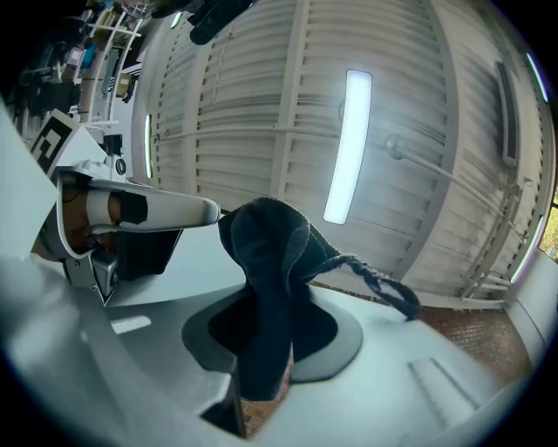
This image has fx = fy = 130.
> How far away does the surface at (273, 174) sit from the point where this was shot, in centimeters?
119.0
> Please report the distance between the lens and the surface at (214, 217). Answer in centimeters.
10.8
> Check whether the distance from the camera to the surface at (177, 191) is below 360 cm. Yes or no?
Yes
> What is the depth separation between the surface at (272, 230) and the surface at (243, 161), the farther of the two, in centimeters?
135.6
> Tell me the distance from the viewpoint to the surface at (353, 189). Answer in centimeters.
81.1
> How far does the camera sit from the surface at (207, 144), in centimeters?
153.5
